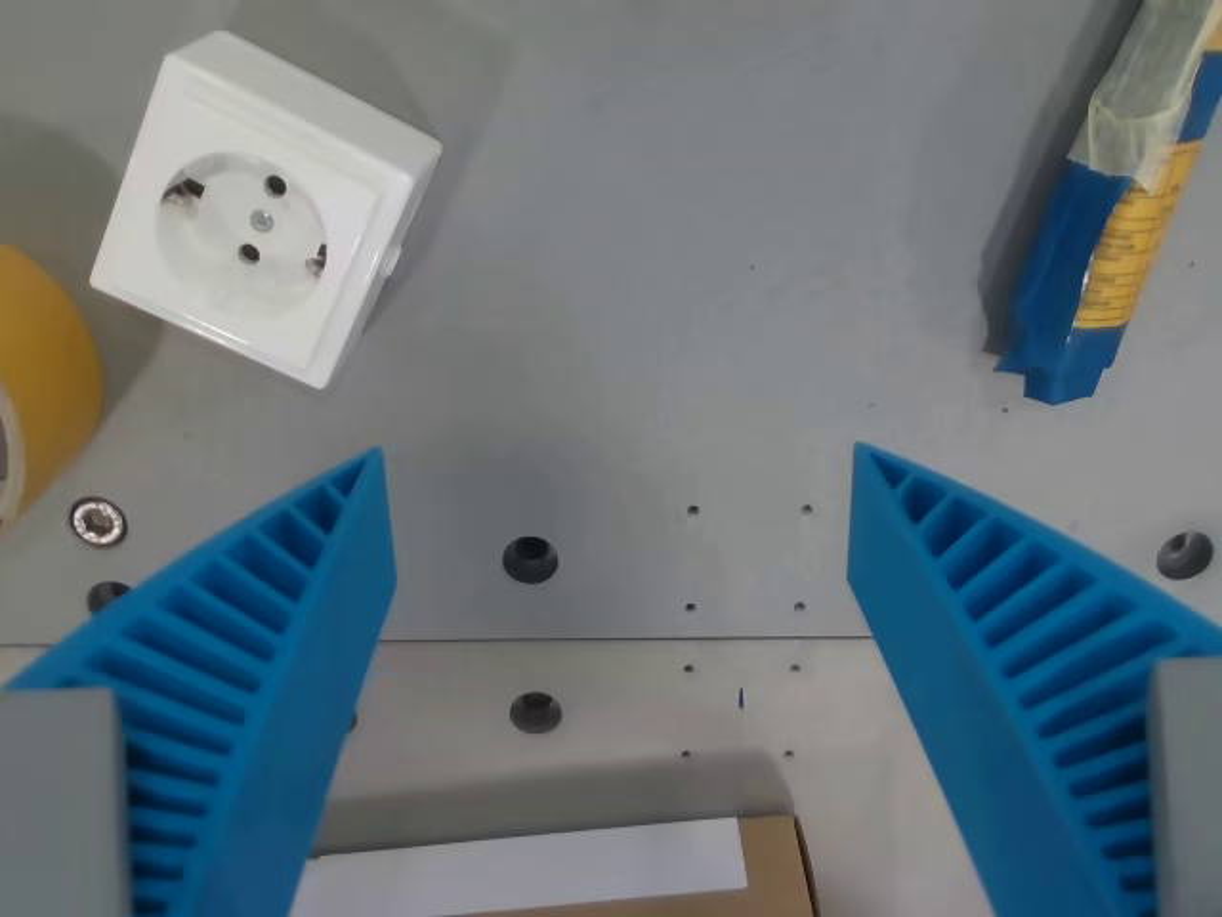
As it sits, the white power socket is 5.0 cm tall.
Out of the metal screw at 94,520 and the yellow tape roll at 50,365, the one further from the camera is the metal screw.
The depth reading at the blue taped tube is 29.8 cm.
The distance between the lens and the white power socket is 29.2 cm.
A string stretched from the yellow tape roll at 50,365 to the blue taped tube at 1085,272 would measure 27.5 cm.
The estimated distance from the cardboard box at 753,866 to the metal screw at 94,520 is 24.5 cm.
